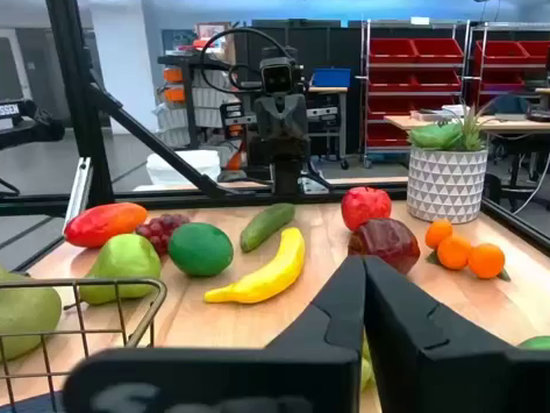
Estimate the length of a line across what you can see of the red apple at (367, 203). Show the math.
Physical span ≈ 7.6 cm
Endpoints: (342, 213), (388, 196)
Span in pixels = √((388 − 342)² + (213 − 196)²) = 49 px
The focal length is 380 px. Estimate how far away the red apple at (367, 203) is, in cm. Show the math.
Distance from the camera = focal length × physical span ÷ span in pixels = 380 × 7.6 ÷ 49 = 58.9 cm
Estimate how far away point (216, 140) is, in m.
2.990
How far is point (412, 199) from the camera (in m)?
0.677
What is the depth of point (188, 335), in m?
0.374
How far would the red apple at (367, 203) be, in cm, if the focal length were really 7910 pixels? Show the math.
Distance from the camera = focal length × physical span ÷ span in pixels = 7910 × 7.6 ÷ 49 = 1226.9 cm
